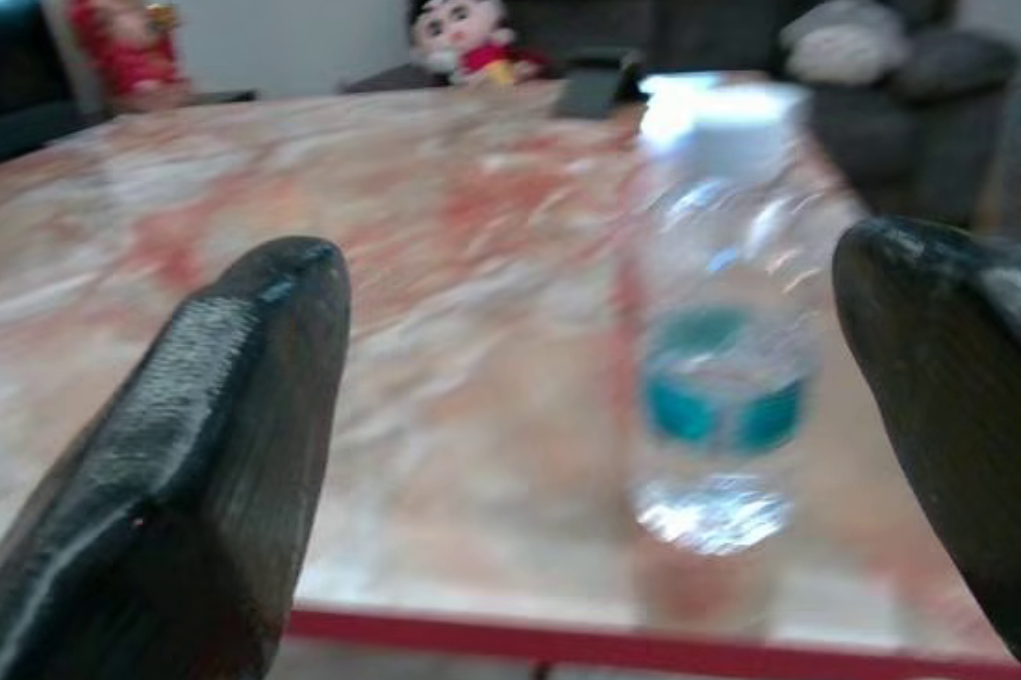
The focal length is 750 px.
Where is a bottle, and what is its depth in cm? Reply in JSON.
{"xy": [723, 365], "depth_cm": 20.3}
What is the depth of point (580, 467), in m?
0.281
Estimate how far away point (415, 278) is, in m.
0.445
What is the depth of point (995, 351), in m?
0.067
